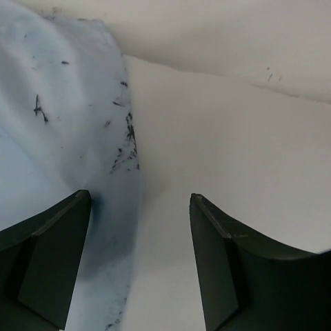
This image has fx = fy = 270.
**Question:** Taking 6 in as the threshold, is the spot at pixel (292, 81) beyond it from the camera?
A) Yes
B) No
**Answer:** A)

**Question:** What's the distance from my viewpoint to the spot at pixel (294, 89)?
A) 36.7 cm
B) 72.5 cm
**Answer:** A)

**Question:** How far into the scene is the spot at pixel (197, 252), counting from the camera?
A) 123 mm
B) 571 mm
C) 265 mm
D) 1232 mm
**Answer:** A)

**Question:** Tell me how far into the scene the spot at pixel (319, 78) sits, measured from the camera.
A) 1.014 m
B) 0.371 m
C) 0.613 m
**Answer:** B)

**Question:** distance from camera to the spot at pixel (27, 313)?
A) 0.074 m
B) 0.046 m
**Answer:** A)

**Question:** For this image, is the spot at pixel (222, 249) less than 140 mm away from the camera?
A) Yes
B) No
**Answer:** A)

